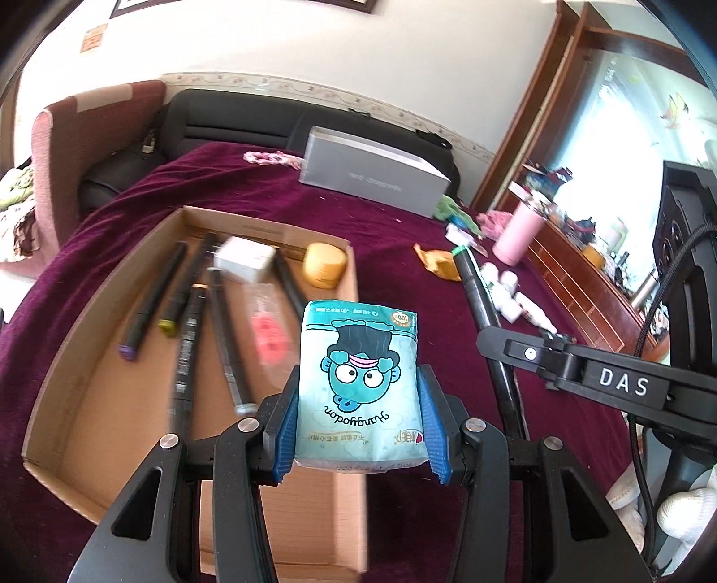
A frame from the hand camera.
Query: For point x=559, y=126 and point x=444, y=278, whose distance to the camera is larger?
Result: My answer is point x=559, y=126.
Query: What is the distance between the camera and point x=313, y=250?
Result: Looks like 268 millimeters.
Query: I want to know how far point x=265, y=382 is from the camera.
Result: Somewhere near 182 millimeters.
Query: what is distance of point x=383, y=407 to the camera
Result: 96 millimeters or so.
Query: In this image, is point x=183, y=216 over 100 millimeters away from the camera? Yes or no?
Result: Yes.
